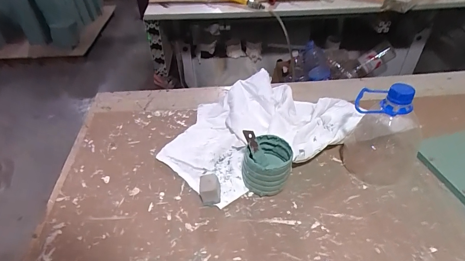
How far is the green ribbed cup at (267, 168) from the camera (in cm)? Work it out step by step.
Opposite edges: (267, 134), (267, 196)
Actual size ≈ 8.8 cm
Size in pixels = 196 − 134 = 62 px
Focal length ≈ 300 px
Depth = focal length × actual size ÷ size in pixels = 300 × 8.8 ÷ 62 = 42.6 cm
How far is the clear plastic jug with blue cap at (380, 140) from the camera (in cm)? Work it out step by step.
Opposite edges: (392, 84), (392, 184)
Actual size ≈ 14.6 cm
Size in pixels = 184 − 84 = 100 px
Depth = focal length × actual size ÷ size in pixels = 300 × 14.6 ÷ 100 = 43.8 cm
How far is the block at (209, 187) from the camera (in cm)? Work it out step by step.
Opposite edges: (210, 173), (210, 205)
Actual size ≈ 4.4 cm
Size in pixels = 205 − 173 = 32 px
Depth = focal length × actual size ÷ size in pixels = 300 × 4.4 ÷ 32 = 41.2 cm
